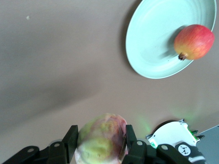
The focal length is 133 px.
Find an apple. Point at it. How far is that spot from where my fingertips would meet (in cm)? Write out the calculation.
Where the fingertips would meet: pixel (101, 130), depth ≈ 16.4 cm
Apple: pixel (193, 41), depth ≈ 27.8 cm
Forward = object depth - fingertip depth = 27.8 - 16.4 = 11.4 cm
Right of the fingertips ≈ 18.8 cm
Down from the fingertips ≈ -14.6 cm
Distance = √(forward² + right² + down²) = √(11.4² + 18.8² + (-14.6)²) = 26.4 cm
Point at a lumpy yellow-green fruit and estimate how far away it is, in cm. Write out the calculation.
Position in the image: (101, 140)
Opposite edges: (77, 138), (125, 138)
Span in pixels = 125 - 77 = 48 px
Real span ≈ 5.1 cm
Depth = focal length × real span / span in pixels = 133 × 5.1 / 48 = 14.1 cm
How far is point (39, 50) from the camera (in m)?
0.271
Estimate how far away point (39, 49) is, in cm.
27.0
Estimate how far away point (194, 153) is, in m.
0.454
